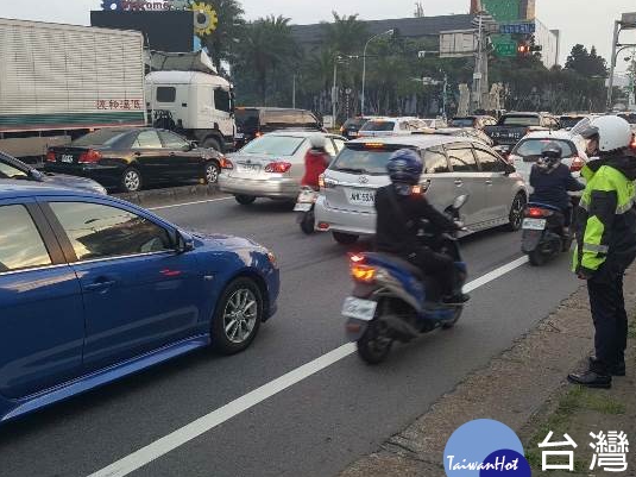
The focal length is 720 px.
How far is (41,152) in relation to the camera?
62.9ft

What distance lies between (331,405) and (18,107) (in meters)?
16.2

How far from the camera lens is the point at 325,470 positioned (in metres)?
4.05

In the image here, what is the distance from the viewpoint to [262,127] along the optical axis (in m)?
27.8

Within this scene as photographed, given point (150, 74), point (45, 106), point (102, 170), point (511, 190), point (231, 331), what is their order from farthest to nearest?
1. point (150, 74)
2. point (45, 106)
3. point (102, 170)
4. point (511, 190)
5. point (231, 331)

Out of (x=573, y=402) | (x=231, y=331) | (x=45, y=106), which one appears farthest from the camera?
(x=45, y=106)

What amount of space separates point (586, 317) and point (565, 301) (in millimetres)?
688

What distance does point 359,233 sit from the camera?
9734 millimetres

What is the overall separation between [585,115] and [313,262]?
79.3 feet

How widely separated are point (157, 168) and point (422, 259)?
11.0 meters

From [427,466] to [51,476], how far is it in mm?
2082

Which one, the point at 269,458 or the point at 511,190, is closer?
the point at 269,458

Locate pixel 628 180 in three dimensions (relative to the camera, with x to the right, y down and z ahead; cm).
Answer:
(217, -41, 514)

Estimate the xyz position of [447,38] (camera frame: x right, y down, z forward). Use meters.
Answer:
(12.06, -18.63, 67.90)

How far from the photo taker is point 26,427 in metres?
4.47

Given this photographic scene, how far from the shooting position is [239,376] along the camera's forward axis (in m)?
5.40

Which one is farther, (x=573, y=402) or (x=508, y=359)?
(x=508, y=359)

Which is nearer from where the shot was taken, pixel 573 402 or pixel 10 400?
pixel 10 400

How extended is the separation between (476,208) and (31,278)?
25.3 feet

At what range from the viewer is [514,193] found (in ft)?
38.8

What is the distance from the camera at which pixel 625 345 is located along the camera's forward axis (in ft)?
18.3

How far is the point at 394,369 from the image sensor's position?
5684mm

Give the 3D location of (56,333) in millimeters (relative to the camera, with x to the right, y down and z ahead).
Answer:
(-1572, 571, 4289)
